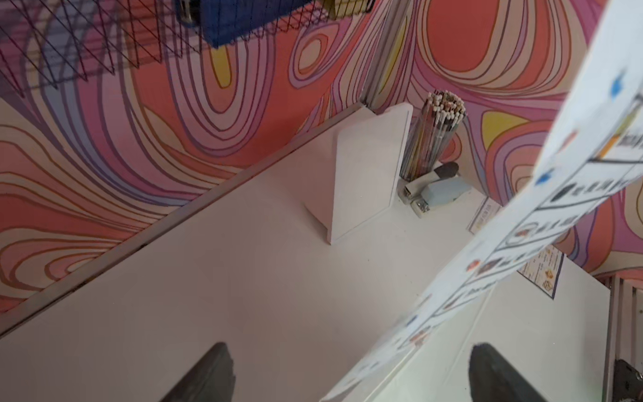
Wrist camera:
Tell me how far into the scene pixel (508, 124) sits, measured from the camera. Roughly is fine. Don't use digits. twenty-six inches
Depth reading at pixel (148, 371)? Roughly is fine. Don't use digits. seventeen inches
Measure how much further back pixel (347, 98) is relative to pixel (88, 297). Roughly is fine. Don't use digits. fourteen inches
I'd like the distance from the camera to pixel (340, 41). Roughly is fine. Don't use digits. twenty-six inches
